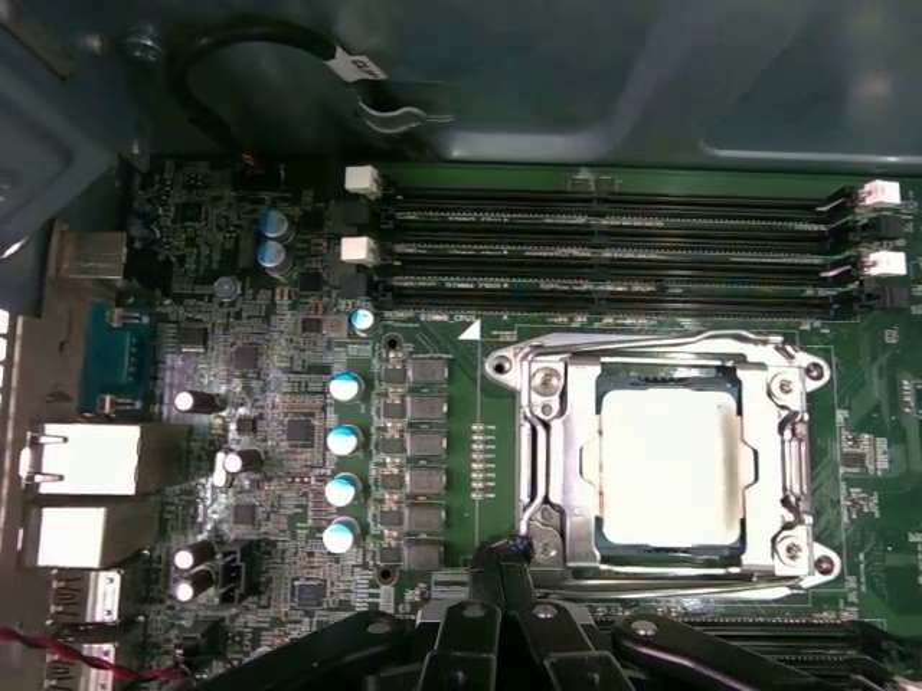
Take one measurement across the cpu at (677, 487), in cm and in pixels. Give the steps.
Real size ≈ 4.4 cm
Endpoints: (677, 387), (677, 546)
Size in the image = 546 - 387 = 159 px
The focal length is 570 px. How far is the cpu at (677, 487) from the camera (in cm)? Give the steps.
Distance from the camera = focal length * real size / size in the image = 570 * 4.4 / 159 = 15.8 cm
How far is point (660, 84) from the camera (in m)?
0.14
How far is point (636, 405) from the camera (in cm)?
16.2
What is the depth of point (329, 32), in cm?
12.6
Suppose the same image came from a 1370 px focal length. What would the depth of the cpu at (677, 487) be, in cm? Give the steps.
Distance from the camera = focal length * real size / size in the image = 1370 * 4.4 / 159 = 37.9 cm
